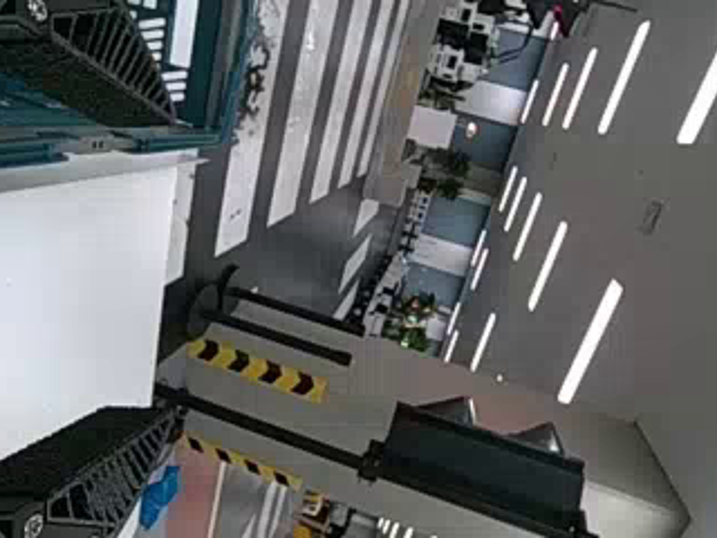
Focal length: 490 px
Input: what depth is the spot at pixel (359, 451) at
Output: around 2.67 m
Input: For this image, determine the depth of the spot at pixel (292, 93).
Output: around 3.06 m
Input: Is the spot at pixel (373, 254) nearer to the point the photo was taken from than the spot at pixel (236, 312)? Answer yes or no.
Output: no
Input: Which of the spot at pixel (299, 90) and the spot at pixel (648, 492) is at the front, depth-wise?
Output: the spot at pixel (648, 492)
Input: how far away is the spot at pixel (449, 420) from the camera in this shot
Output: around 1.82 m
Input: I'd like to know the distance between the spot at pixel (449, 420) and the spot at pixel (359, 451).
Output: around 1.02 m
Input: So how far is the spot at pixel (236, 312) from the spot at pixel (648, 492)?
Output: around 2.56 m
